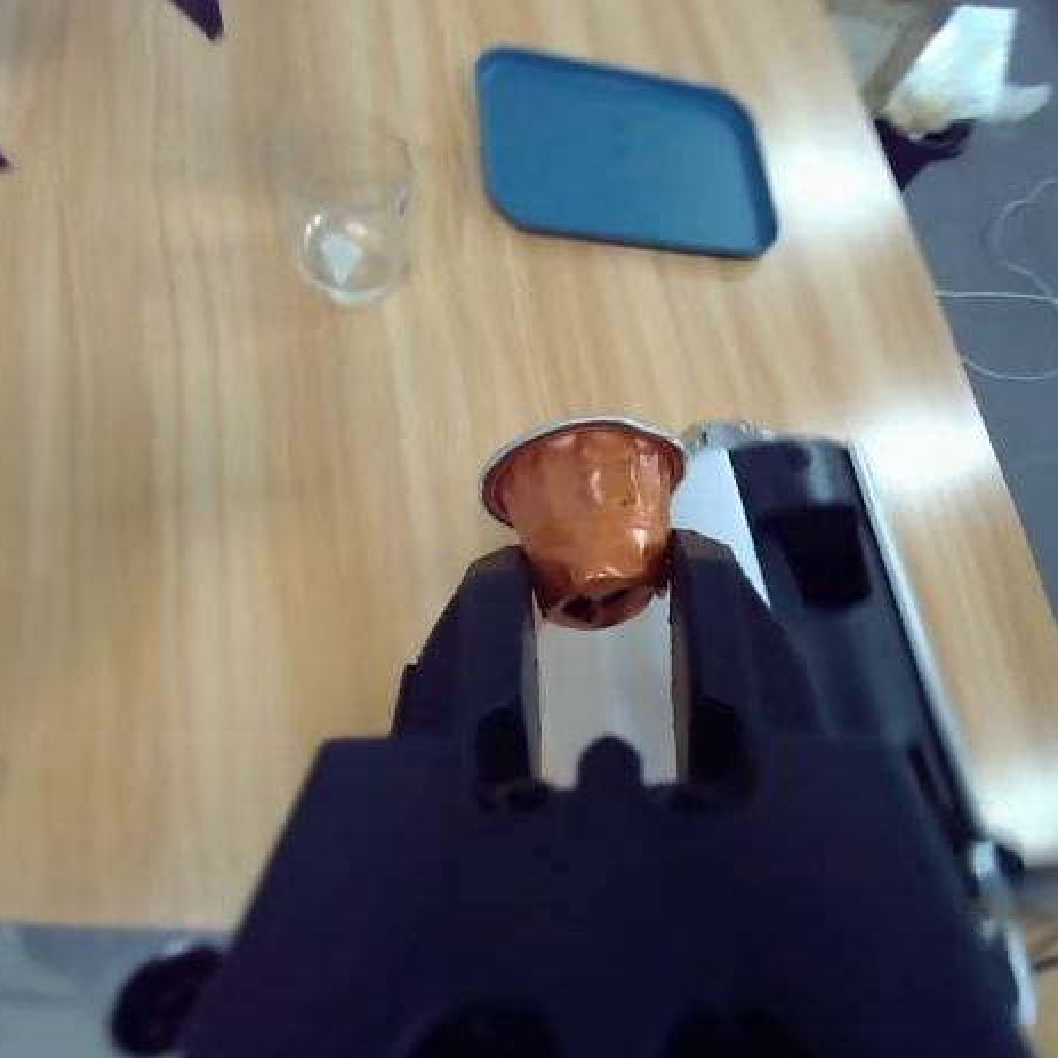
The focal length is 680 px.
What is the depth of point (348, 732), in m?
0.369
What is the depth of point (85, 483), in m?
0.362
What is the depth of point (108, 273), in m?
0.397
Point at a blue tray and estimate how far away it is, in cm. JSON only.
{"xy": [595, 149], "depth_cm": 53.5}
